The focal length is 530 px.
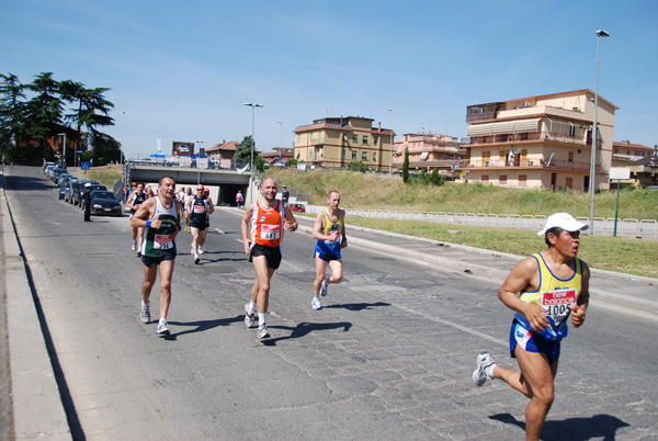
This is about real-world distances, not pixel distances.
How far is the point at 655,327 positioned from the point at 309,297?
5.38m

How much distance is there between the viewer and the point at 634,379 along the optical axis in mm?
5461

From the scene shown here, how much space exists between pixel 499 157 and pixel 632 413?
187ft

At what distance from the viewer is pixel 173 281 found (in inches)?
403

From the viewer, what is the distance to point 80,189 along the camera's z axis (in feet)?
112

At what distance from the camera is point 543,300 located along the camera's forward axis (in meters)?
3.68

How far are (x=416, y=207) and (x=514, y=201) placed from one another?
8.48 meters

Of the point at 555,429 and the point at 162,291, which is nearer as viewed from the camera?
the point at 555,429

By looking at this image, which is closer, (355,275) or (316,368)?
(316,368)

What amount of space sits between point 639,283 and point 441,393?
8.48 m

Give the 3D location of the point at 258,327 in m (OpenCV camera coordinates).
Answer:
(-0.90, 1.36, 6.79)

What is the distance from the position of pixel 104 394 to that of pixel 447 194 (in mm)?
49836

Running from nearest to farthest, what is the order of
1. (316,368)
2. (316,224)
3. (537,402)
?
(537,402)
(316,368)
(316,224)

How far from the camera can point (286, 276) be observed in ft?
37.4

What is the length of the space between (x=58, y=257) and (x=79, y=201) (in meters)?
23.5

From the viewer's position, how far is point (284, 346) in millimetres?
6242

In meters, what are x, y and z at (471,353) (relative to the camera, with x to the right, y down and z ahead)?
(1.63, 1.53, 6.10)

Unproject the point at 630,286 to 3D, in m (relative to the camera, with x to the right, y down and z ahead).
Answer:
(6.10, 1.34, 10.80)

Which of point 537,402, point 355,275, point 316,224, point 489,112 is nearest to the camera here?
point 537,402

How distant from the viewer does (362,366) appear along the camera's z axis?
5535 mm

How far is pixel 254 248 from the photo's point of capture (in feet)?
21.6

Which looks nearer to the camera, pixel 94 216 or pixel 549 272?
pixel 549 272

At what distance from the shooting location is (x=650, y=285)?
11.0 m
